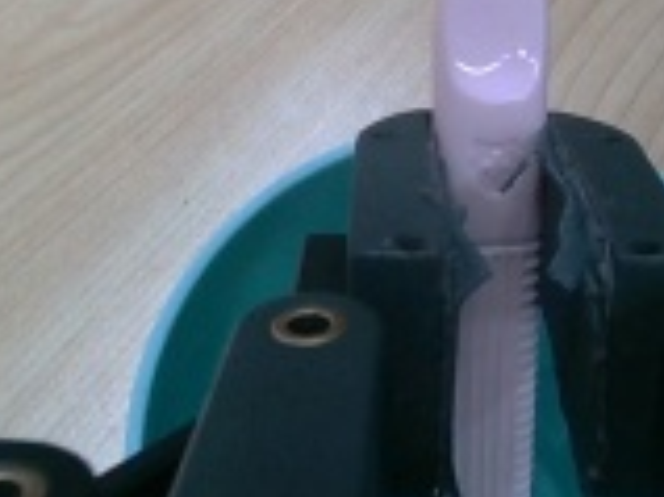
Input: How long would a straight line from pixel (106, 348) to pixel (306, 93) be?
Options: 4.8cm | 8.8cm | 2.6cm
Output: 8.8cm
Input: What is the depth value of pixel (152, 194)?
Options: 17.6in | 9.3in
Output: 9.3in
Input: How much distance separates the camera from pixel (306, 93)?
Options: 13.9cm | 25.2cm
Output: 25.2cm
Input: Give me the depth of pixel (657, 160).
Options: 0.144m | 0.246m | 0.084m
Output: 0.246m
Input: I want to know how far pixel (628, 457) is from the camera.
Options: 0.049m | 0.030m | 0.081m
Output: 0.081m
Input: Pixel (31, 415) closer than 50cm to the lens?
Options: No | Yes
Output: Yes
